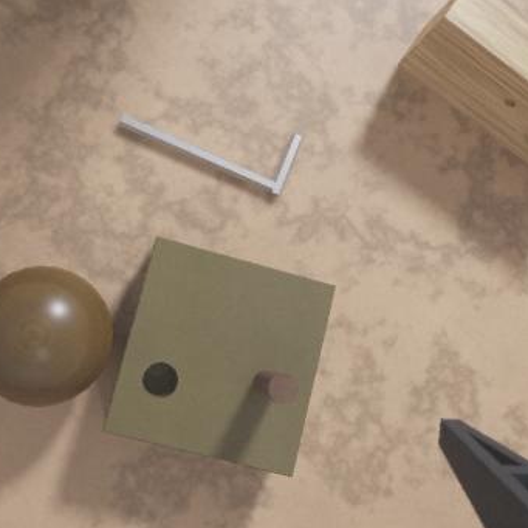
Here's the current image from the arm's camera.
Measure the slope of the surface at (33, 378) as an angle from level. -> approx. 35 deg
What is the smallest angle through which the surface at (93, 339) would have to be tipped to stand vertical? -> approx. 39 deg
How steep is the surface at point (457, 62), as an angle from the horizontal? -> approx. 90 deg
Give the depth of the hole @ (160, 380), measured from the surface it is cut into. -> approx. 0.6 inches
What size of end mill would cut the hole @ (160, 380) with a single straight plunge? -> approx. 0.6 inches
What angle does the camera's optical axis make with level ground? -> approx. 77 deg
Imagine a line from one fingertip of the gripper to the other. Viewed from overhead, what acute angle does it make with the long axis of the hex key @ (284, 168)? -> approx. 21 deg
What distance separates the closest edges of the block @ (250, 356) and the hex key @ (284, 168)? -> approx. 1.5 inches
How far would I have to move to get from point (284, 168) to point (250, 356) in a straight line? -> approx. 3.8 inches
